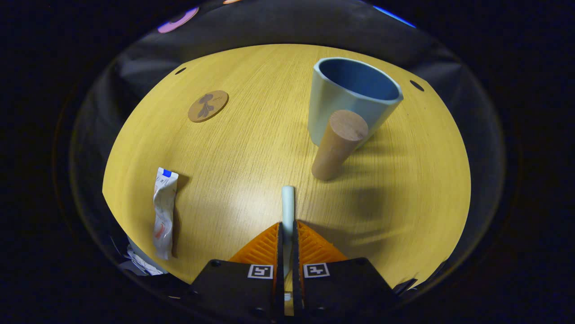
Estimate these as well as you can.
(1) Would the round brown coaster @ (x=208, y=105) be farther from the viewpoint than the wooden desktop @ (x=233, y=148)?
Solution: yes
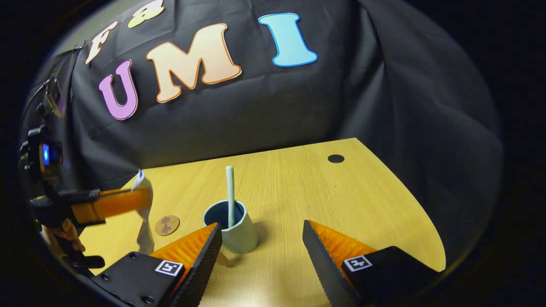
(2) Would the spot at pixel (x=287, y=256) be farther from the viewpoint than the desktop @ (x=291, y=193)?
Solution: no
